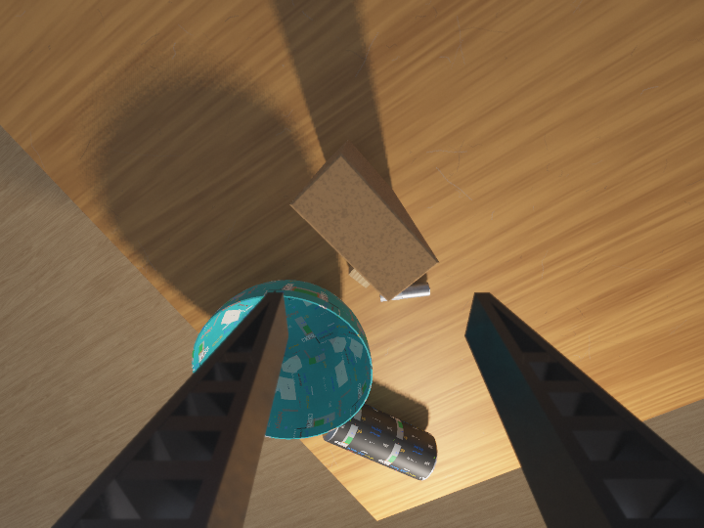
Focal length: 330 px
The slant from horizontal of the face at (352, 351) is 58 deg.
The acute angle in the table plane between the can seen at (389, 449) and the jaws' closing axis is 31 deg.
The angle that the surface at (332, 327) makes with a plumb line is 89 deg.
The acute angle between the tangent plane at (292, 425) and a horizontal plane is 85 deg.
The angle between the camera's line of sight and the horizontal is 67 deg.
